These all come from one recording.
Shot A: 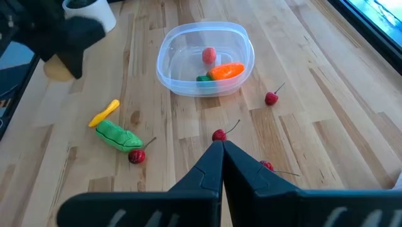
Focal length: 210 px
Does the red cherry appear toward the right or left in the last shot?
Left.

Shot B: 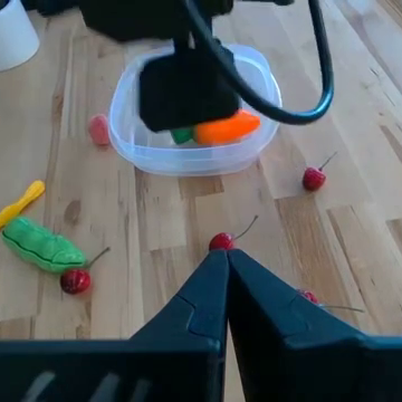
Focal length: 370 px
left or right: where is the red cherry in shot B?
Left.

